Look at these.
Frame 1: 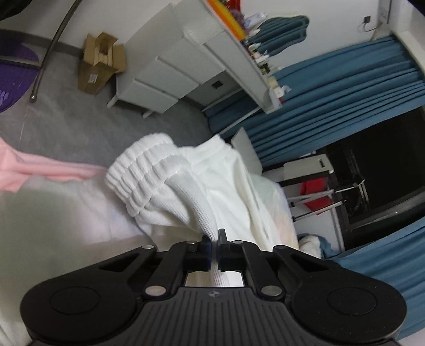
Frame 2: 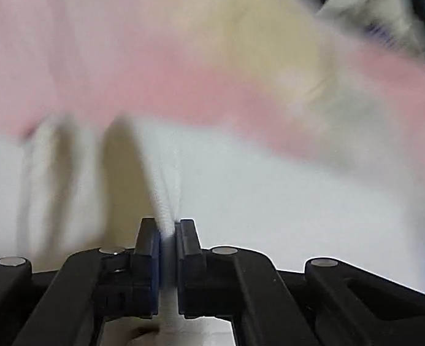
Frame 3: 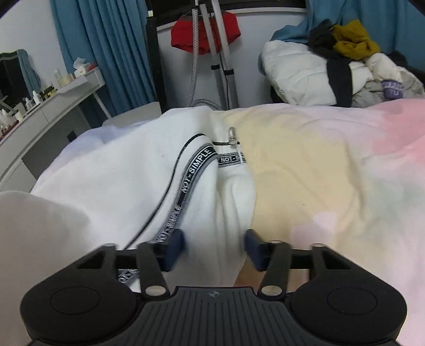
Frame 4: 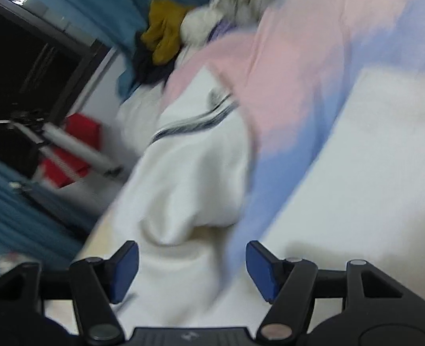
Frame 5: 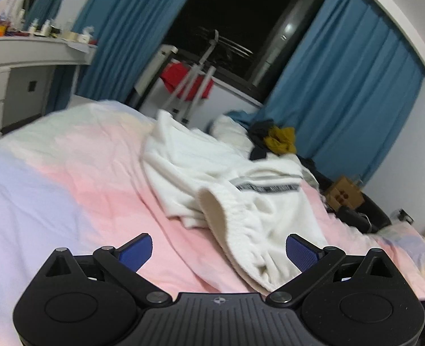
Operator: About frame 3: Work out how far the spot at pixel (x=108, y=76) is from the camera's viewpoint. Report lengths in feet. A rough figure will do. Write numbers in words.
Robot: four feet
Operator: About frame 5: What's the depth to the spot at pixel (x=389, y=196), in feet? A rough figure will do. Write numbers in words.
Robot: five feet
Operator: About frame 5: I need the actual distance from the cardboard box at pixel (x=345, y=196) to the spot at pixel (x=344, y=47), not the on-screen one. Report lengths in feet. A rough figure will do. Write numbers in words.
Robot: four feet
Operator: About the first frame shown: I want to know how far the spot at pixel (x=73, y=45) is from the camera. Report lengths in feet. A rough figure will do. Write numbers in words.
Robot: three feet
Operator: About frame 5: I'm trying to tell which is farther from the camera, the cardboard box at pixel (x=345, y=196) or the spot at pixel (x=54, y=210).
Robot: the cardboard box at pixel (x=345, y=196)
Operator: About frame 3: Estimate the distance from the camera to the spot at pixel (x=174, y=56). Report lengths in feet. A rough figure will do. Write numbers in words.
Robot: three feet
